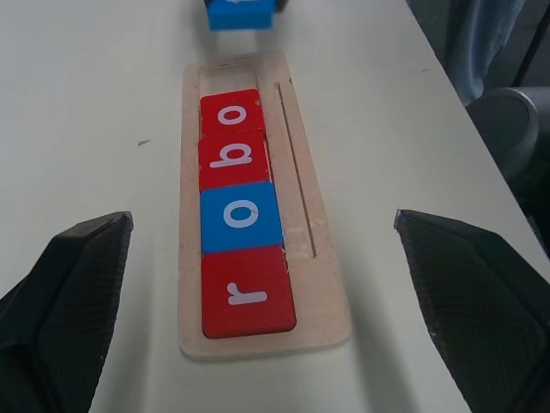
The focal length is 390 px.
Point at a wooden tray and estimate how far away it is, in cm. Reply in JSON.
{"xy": [322, 311], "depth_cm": 12.1}
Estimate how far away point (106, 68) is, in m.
0.232
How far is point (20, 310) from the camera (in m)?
0.062
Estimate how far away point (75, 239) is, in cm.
7.7
